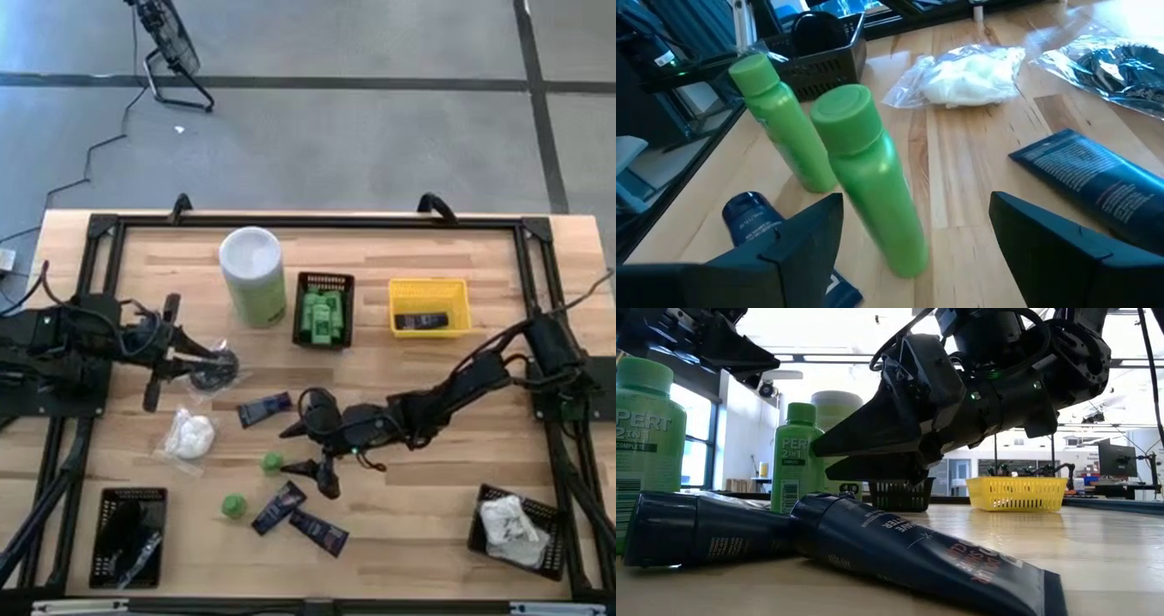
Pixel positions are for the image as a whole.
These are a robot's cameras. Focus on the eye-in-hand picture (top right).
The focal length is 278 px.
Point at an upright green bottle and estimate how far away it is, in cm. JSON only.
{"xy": [872, 188], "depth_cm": 9.9}
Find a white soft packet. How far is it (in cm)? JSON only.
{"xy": [971, 73], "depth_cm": 22.4}
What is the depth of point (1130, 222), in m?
0.119
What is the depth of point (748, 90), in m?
0.153
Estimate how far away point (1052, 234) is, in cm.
7.1
